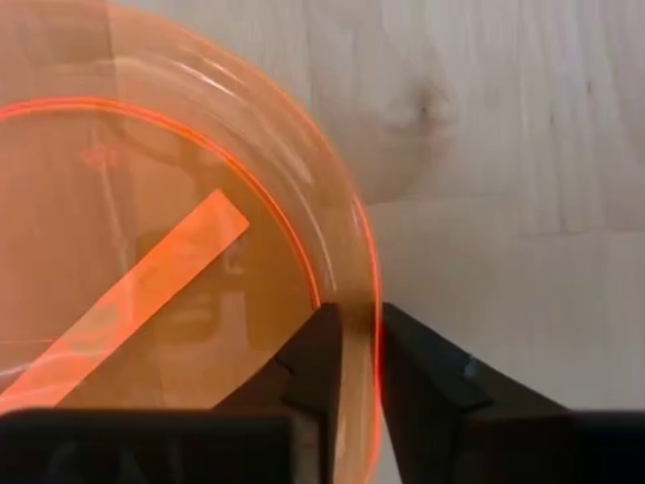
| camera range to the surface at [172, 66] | 3.8 inches |
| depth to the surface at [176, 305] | 4.2 inches |
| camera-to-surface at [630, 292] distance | 4.0 inches |
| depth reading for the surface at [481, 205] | 4.0 inches |
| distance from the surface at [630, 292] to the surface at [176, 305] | 4.2 inches |
